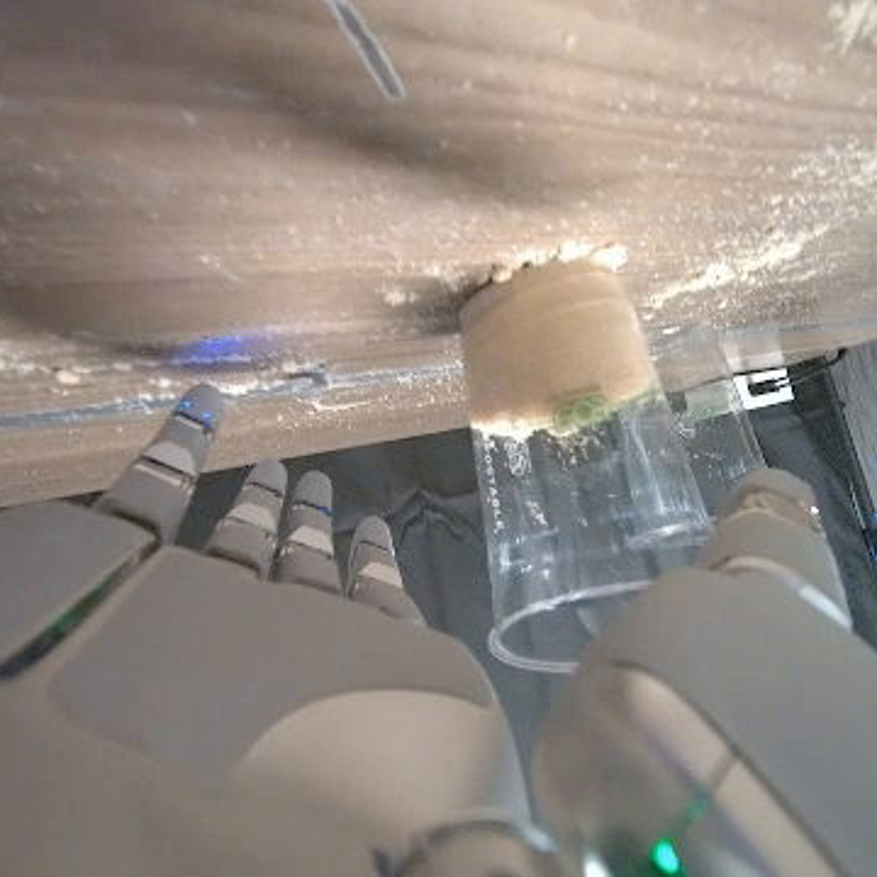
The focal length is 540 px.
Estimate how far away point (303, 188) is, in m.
0.118
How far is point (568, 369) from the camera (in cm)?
17.8
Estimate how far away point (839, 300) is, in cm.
39.9
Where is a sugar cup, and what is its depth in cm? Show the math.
Position in the image: (593, 464)
Edge pixels: (479, 474), (687, 456)
Apparent span = sqrt((687 - 479)^2 + (474 - 456)^2) = 209 px
True span: about 6.8 cm
Depth = focal length * true span / apparent span = 540 * 6.8 / 209 = 17.6 cm
